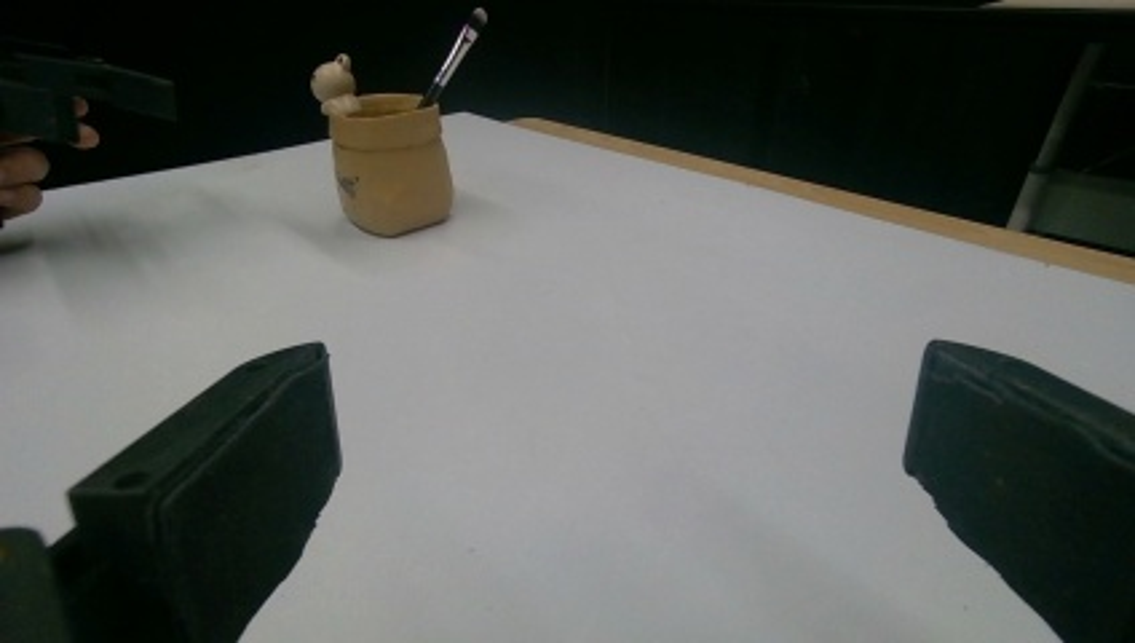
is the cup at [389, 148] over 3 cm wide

yes

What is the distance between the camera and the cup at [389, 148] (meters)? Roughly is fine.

The depth is 0.36 m.

